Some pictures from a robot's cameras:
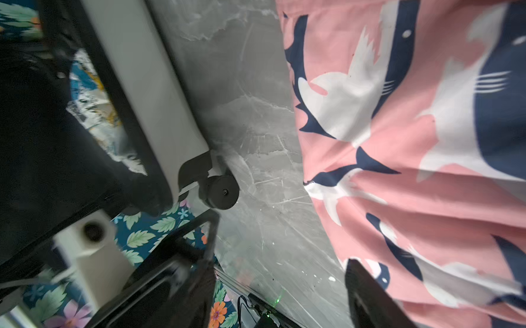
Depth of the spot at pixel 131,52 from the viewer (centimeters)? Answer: I'd say 27.7 cm.
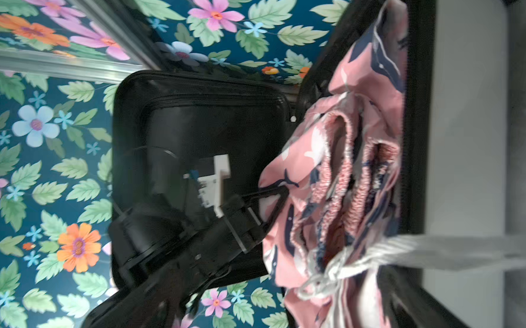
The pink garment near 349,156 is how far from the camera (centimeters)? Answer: Depth: 18.0 cm.
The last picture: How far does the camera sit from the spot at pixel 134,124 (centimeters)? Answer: It's roughly 37.5 cm from the lens.
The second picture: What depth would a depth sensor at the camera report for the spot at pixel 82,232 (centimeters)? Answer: Looks like 49.2 cm.
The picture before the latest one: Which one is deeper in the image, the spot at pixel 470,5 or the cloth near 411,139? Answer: That would be the cloth near 411,139.
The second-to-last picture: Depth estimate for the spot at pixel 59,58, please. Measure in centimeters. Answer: It's about 45.9 cm away.
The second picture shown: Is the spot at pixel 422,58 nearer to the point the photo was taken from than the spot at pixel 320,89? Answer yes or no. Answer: yes
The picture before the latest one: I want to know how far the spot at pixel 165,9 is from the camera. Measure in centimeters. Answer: About 29.4 cm.
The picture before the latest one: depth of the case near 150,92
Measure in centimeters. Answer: 28.7 cm from the camera.
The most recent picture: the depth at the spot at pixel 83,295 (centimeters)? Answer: I'd estimate 49.5 cm.
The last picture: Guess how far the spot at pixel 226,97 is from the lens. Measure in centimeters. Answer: The camera is 40.1 cm from the spot at pixel 226,97.
